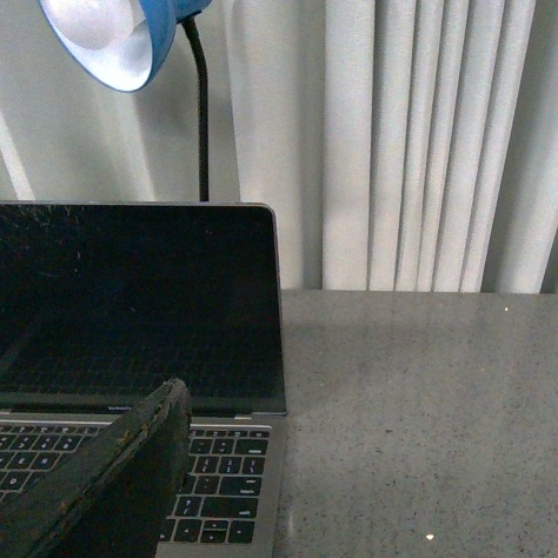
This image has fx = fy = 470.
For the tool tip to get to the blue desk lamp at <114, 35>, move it 171 millimetres to the left, 59 millimetres up and 316 millimetres forward.
